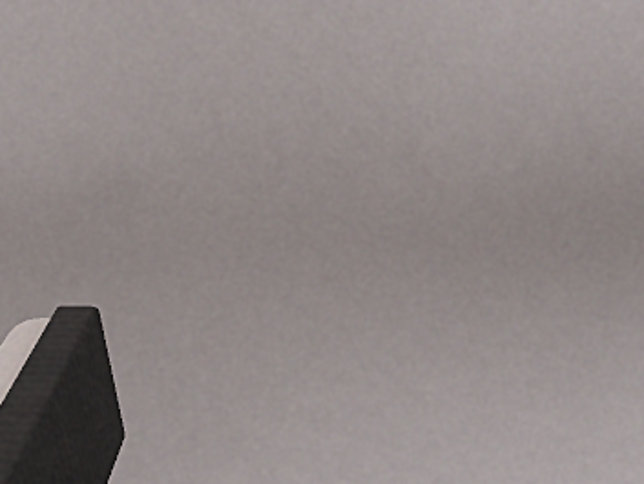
From the camera, how far is the spot at pixel (416, 24)? Use centimeters. Answer: Around 14.1 centimeters
Let me know the depth of the tray at pixel (396, 196). Use centimeters. Answer: Around 15.0 centimeters
Between the tray at pixel (396, 196) and the spot at pixel (438, 214), what's the distance? Use centimeters. Answer: Around 0.9 centimeters
